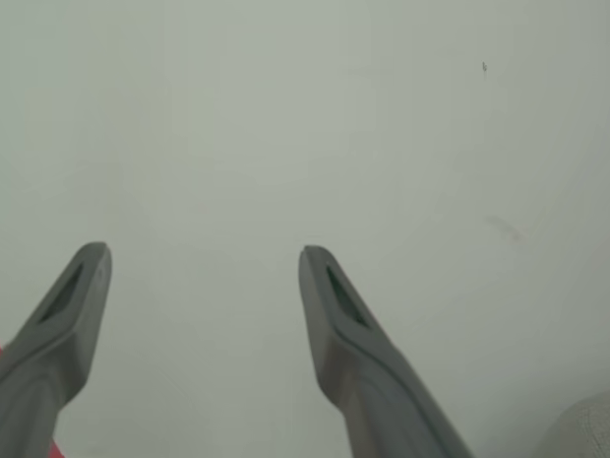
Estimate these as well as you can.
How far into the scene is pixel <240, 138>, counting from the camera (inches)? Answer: 19.7 inches.
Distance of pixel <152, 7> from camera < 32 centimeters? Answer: No.
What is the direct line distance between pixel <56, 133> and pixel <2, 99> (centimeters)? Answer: 7.6 centimeters.
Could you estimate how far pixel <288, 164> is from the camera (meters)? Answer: 0.508 meters.
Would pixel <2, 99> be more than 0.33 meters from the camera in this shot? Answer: Yes.
